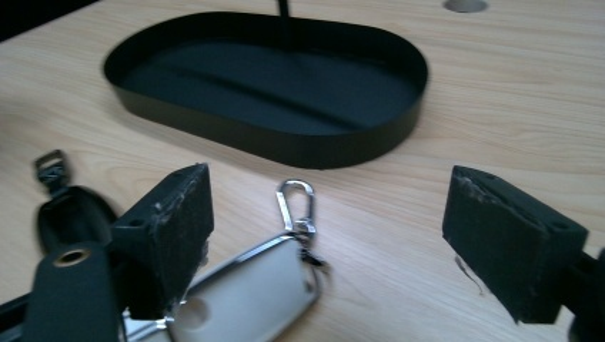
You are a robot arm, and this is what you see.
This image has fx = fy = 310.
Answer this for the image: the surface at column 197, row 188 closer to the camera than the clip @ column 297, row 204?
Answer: yes
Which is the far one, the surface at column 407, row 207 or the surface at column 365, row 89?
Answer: The surface at column 365, row 89 lies farther out.
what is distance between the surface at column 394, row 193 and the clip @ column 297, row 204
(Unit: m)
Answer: Just about 0.059 m.
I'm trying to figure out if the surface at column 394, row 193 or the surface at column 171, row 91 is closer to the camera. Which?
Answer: The closer one is the surface at column 394, row 193.
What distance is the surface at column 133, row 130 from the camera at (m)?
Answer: Approximately 0.257 m.
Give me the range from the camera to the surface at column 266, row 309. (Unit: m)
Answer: Approximately 0.148 m.
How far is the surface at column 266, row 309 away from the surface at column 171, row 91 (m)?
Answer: About 0.225 m.
